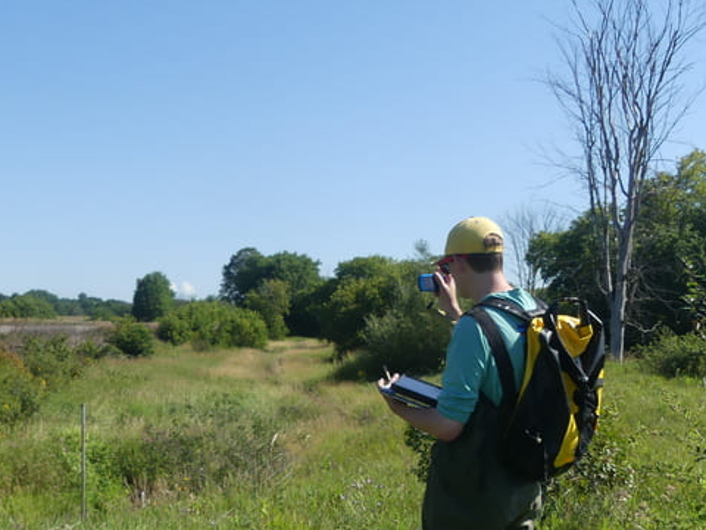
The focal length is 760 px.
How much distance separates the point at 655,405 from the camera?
46.8ft

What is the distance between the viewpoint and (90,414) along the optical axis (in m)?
19.9

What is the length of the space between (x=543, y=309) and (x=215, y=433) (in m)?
11.0

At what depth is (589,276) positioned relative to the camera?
33475 millimetres

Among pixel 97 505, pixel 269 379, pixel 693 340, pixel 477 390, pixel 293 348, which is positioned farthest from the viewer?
pixel 293 348

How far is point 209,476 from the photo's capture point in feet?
39.2

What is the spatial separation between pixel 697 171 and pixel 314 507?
33697 millimetres

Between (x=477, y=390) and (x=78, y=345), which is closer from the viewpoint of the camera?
(x=477, y=390)

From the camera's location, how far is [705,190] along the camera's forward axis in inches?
1362

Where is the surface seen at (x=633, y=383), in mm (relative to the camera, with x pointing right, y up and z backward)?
(6385, -2886, -19018)

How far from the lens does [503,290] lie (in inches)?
119

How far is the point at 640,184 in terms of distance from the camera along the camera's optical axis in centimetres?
2868

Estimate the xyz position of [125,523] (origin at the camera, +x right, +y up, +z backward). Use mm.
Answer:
(-2124, -2431, -6672)

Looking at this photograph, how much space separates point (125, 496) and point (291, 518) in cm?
727

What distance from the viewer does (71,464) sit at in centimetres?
1280

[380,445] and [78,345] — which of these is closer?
[380,445]

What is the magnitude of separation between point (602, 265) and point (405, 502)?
2570 cm

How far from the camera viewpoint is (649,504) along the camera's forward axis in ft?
19.4

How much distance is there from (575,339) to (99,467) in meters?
11.9

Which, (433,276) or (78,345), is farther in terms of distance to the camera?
(78,345)

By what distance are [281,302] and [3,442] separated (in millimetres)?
62527

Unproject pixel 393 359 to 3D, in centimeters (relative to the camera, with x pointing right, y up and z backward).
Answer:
(148, -379, -3019)

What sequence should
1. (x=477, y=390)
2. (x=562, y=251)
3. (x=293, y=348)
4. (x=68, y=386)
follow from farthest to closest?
1. (x=293, y=348)
2. (x=562, y=251)
3. (x=68, y=386)
4. (x=477, y=390)
